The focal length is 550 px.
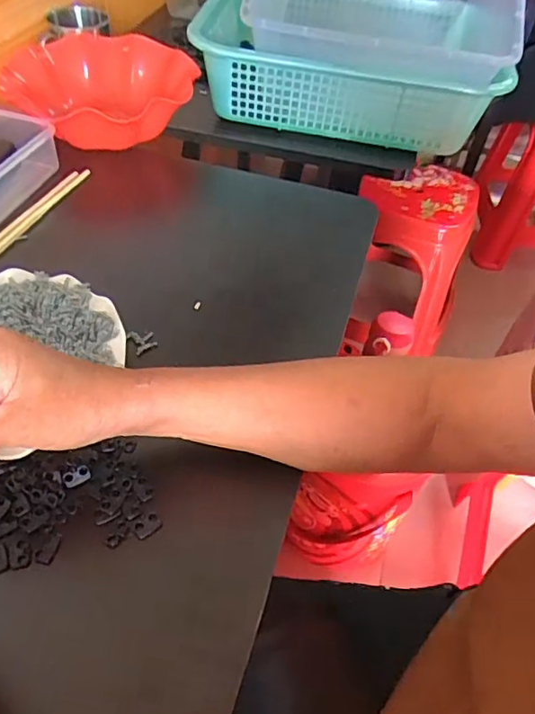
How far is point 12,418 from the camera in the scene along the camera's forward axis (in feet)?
0.949

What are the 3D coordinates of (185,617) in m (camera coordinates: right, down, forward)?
(-0.048, 0.154, 0.317)

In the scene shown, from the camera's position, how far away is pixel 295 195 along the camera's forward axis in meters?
0.632

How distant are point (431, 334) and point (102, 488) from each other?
1189 millimetres

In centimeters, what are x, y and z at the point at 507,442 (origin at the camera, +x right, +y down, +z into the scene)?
(14.4, 5.2, 33.2)

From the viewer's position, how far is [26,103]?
2.006 ft

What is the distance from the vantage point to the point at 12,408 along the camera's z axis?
0.948ft

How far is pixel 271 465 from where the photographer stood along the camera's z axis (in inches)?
14.87

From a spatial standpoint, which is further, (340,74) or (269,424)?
(340,74)

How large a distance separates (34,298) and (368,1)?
0.638 metres

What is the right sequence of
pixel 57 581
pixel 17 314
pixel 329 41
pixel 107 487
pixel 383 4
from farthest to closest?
pixel 383 4, pixel 329 41, pixel 17 314, pixel 107 487, pixel 57 581

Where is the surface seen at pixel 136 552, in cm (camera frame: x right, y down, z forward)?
(-8.2, 12.3, 33.7)

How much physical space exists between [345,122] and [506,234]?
48.47 inches

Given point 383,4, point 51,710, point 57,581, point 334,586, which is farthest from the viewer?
point 383,4

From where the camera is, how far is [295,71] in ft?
2.124

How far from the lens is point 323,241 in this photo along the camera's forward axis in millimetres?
589

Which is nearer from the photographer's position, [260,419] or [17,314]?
[260,419]

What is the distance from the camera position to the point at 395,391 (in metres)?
0.359

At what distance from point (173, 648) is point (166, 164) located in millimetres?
554

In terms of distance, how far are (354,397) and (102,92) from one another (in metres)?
0.605

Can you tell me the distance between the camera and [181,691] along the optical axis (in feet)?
0.975

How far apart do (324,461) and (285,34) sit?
0.477 m
